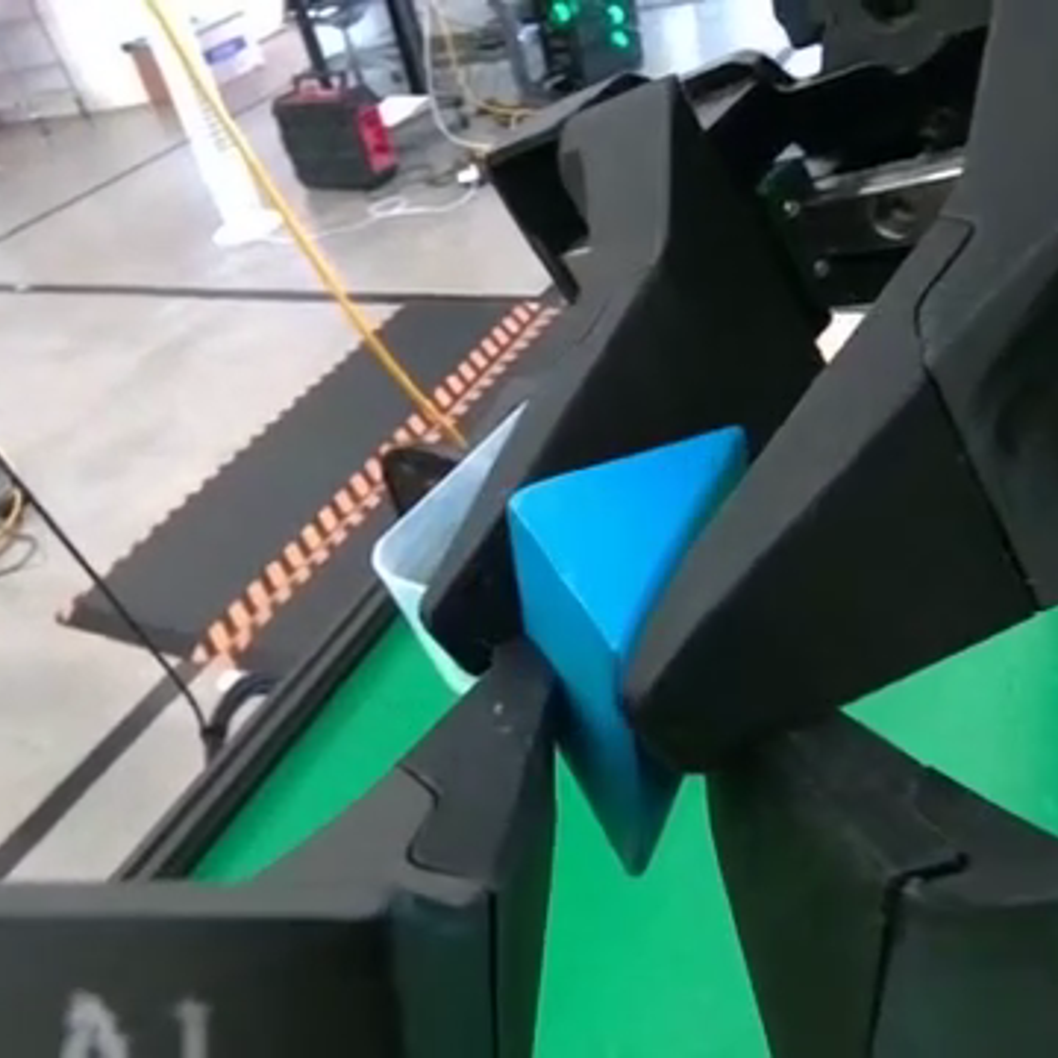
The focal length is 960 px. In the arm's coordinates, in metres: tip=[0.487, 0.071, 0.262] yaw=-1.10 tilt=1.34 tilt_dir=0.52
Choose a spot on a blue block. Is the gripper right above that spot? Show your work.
Blue block: pixel (615, 601)
Spot straight below the gripper: (624, 703)
Error right in the image ≈ 0.003 m
Error up in the image ≈ -0.010 m (measured in the arm's xy plane; from this camera angle, the point appears above the landing spot)
Image right, in the arm's axes = (cos(yaw), sin(yaw)) = (cos(-1.10), sin(-1.10)) = (0.454, -0.891)
Image up, in the arm's axes = (-sin(yaw), cos(yaw)) = (0.891, 0.454)
Move = error right × image right + error up × image up = 0.003 × (0.454, -0.891) + (-0.010) × (0.891, 0.454) = (-0.008, -0.007) m
Target = tip + move = (0.487, 0.071) + (-0.008, -0.007) = (0.479, 0.064) m
Distance to move = √((-0.008)² + (-0.007)²) = 0.011 m
Lined up (within 0.02 m)? 0.011 < 0.02, so yes
